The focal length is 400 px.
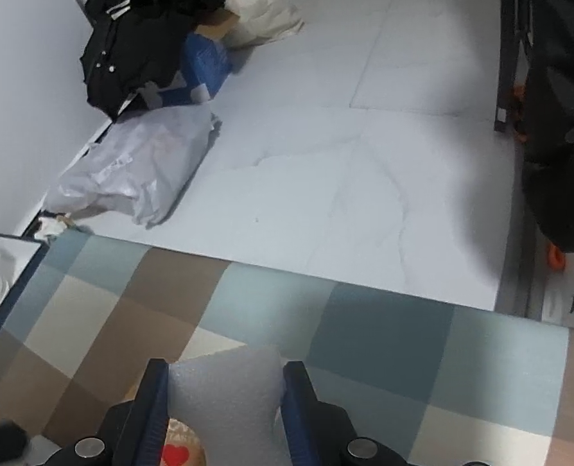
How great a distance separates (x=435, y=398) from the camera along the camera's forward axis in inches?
6.09

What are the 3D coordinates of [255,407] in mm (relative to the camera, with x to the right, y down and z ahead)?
(-8, 51, 109)

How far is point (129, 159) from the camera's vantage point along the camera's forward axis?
890 millimetres

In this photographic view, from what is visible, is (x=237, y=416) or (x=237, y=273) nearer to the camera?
(x=237, y=416)

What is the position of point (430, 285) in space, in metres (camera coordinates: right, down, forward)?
(0.250, 0.086, 0.650)

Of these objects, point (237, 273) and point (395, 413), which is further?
point (237, 273)

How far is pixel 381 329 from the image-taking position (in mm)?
181

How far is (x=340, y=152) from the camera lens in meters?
0.910

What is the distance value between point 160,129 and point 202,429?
94.0 centimetres

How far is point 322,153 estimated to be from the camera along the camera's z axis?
3.017 feet

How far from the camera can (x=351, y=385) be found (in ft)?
0.552

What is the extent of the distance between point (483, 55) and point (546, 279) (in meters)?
0.831

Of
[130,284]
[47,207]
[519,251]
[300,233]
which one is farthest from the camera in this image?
[47,207]

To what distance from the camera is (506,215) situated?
0.697 metres

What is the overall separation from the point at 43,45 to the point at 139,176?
539 millimetres

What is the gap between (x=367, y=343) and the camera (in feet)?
0.586

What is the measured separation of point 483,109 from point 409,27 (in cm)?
57.5

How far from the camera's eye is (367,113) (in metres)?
0.986

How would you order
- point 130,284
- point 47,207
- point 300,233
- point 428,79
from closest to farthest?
point 130,284, point 300,233, point 47,207, point 428,79

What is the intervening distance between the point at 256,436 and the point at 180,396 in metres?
0.026

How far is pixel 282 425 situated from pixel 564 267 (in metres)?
0.688

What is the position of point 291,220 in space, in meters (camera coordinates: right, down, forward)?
(0.010, -0.026, 0.813)

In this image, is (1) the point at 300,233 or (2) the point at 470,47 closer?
(1) the point at 300,233
